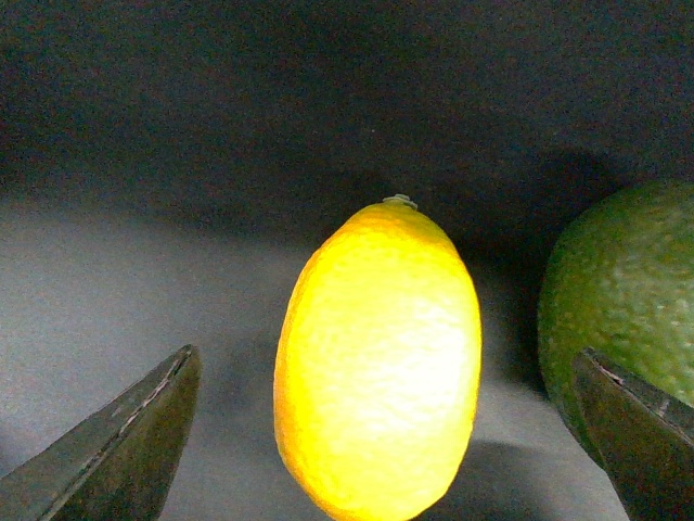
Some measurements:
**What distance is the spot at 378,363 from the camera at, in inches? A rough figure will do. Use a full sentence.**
The distance from the camera to the spot at 378,363 is 4 in.

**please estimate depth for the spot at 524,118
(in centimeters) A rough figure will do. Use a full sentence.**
Looking through the camera, the spot at 524,118 is about 16 cm away.

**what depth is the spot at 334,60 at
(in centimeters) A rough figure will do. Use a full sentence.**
The camera is separated from the spot at 334,60 by 16 cm.

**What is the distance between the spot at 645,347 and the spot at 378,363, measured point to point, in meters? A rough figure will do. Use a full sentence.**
The 3D distance between the spot at 645,347 and the spot at 378,363 comes to 0.06 m.

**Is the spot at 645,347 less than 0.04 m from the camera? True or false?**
false

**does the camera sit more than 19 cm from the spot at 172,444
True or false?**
false

